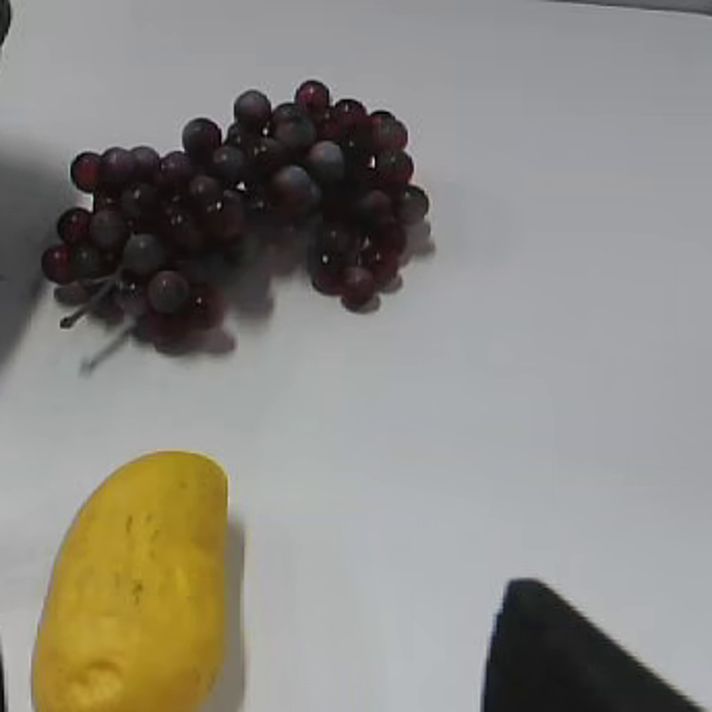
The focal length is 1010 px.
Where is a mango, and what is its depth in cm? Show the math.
Pixel: (129, 605)
Edge pixels: (43, 612), (227, 615)
Apparent span = √((227 − 43)² + (615 − 612)²) = 184 px
Physical span ≈ 6.1 cm
Depth = focal length × physical span / apparent span = 1010 × 6.1 / 184 = 33.5 cm
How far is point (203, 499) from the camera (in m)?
0.367
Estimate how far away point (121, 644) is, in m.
0.316
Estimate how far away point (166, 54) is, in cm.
60.1
